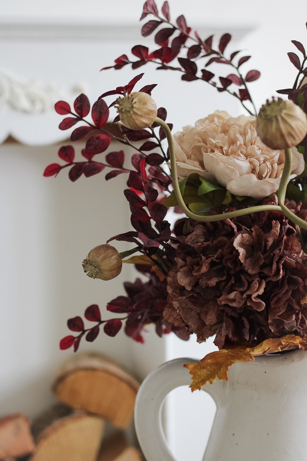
The estimated depth of the poppy seed pod seen at <136, 110> from the camera is 48.6 cm.
From the lens, the faux flower stem seen at <180, 196> is about 49.7 cm away.
The distance between the lens and the point at <251, 316> is 58.1 cm.
The range from the camera to the point at <268, 391> is 62.0 cm.
In camera coordinates, the point at <272, 165> has a depth of 57.1 cm.
